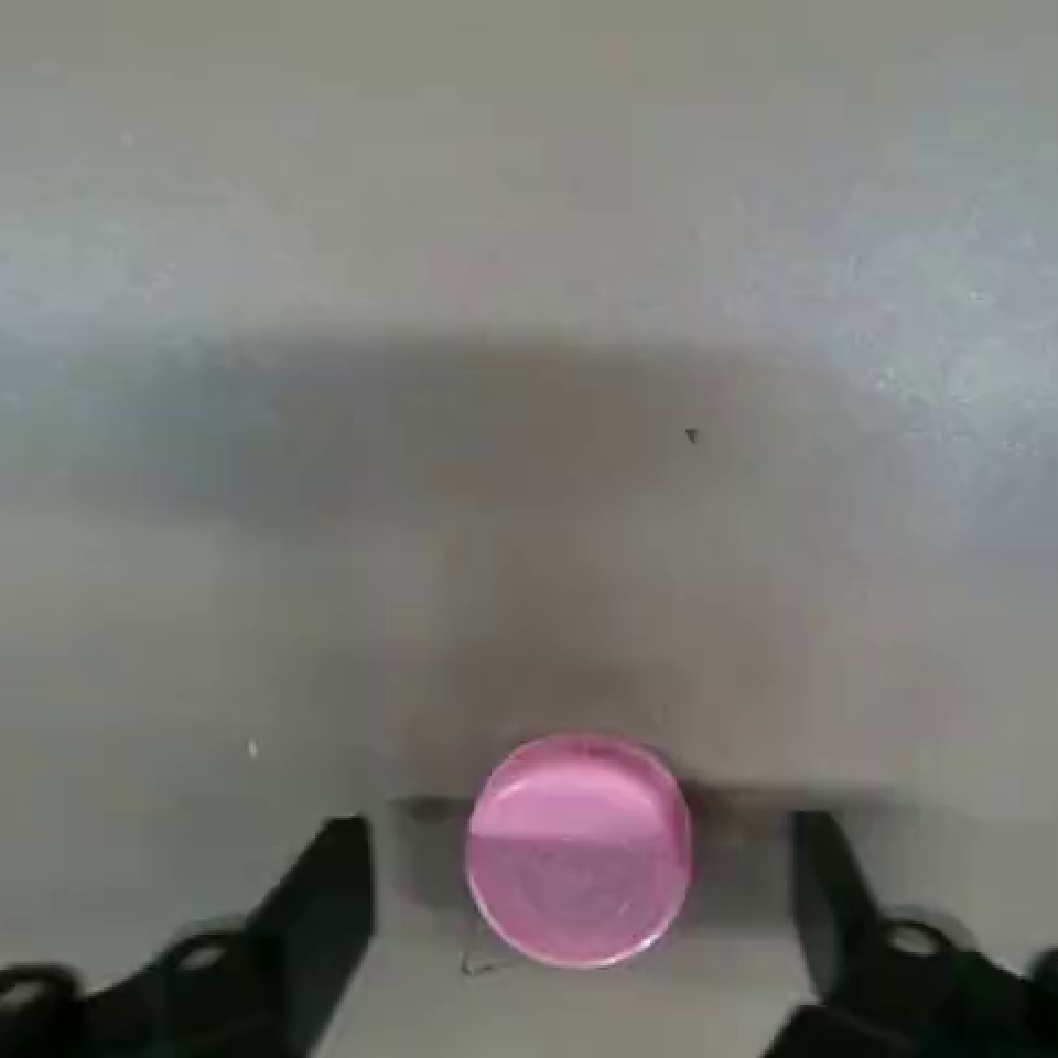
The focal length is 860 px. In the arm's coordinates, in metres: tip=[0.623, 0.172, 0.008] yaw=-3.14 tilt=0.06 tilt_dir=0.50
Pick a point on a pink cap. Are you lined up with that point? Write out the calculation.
Pink cap: at (583, 851)
Where the gripper would land: (588, 831)
Offset right in the picture ~ 0.000 m
Offset up in the picture ~ 0.003 m
Picture right, in the arm's axes = (cos(yaw), sin(yaw)) = (cos(-3.14), sin(-3.14)) = (-1.000, -0.002)
Picture up, in the arm's axes = (-sin(yaw), cos(yaw)) = (0.002, -1.000)
Move = offset right * picture right + offset up * picture up = 0.000 * (-1.000, -0.002) + 0.003 * (0.002, -1.000) = (0.000, -0.003) m
Target = tip + move = (0.623, 0.172) + (0.000, -0.003) = (0.623, 0.169) m
Length of the move = sqrt(0.000**2 + (-0.003)**2) = 0.003 m
Lined up (within 0.02 m)? 0.003 < 0.02, so yes
